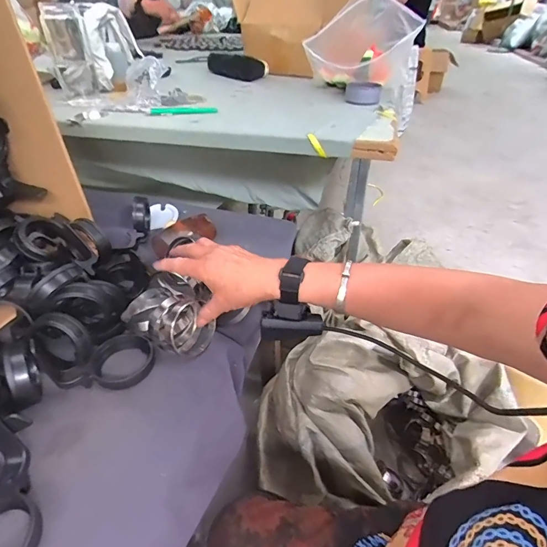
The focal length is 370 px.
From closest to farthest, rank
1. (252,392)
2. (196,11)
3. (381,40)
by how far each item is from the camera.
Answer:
1. (381,40)
2. (252,392)
3. (196,11)

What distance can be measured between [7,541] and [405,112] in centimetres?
244.6

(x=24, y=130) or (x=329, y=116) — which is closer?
(x=24, y=130)

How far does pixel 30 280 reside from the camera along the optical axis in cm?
48.5

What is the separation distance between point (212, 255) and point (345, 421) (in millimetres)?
366

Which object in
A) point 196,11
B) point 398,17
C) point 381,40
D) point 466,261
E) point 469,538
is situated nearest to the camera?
point 469,538

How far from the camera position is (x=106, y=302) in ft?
1.455

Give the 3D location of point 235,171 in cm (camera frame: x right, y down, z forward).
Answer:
(-7.5, -20.0, 71.5)

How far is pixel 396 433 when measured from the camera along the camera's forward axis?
2.727 feet

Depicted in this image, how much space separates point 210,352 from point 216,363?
1.8 centimetres

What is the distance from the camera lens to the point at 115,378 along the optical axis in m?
0.428

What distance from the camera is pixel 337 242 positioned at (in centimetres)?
72.7

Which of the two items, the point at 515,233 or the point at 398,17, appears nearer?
the point at 398,17

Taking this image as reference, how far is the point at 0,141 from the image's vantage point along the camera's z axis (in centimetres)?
54.2

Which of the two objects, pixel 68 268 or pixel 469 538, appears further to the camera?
pixel 68 268

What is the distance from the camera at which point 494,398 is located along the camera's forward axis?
0.670m

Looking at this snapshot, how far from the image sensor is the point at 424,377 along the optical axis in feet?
2.244

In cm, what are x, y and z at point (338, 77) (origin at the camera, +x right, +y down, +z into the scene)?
(13.0, -38.8, 72.6)

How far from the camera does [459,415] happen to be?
28.65 inches

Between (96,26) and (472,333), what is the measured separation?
0.845 m

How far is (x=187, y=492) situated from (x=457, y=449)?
503 mm

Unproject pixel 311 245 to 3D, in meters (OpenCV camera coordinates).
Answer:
(0.077, -0.057, 0.734)

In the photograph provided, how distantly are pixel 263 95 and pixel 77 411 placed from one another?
687mm
